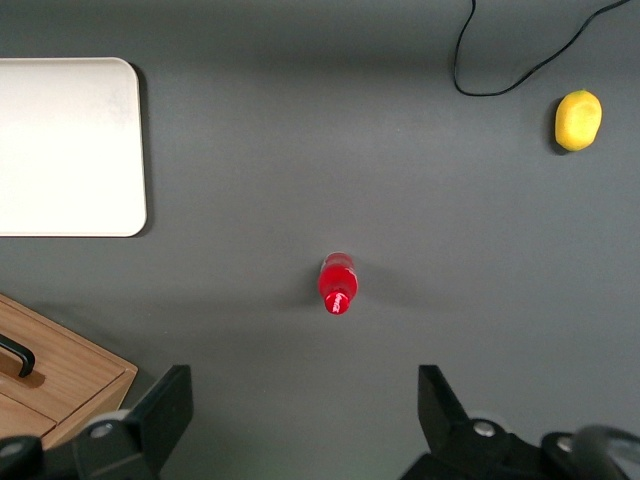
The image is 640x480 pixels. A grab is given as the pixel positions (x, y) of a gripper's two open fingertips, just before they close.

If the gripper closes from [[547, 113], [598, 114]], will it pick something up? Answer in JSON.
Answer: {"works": true}

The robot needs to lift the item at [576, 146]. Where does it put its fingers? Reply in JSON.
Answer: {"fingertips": [[567, 152], [572, 90]]}

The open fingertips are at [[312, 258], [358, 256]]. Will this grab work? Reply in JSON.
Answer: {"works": false, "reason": "misses"}

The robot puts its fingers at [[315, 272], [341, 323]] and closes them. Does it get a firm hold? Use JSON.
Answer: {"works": true}

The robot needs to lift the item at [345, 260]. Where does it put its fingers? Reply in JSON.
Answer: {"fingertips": [[313, 290], [358, 290]]}

